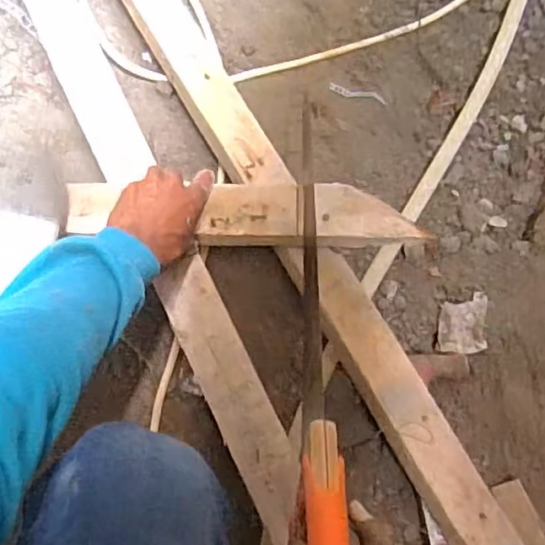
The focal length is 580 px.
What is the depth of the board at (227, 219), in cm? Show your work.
Edge pixels: (66, 221), (411, 221)
Physical size ≈ 34.3 cm
Size in pixels = 411 - 66 = 345 px
Depth = focal length * physical size / size in pixels = 580 * 34.3 / 345 = 57.7 cm
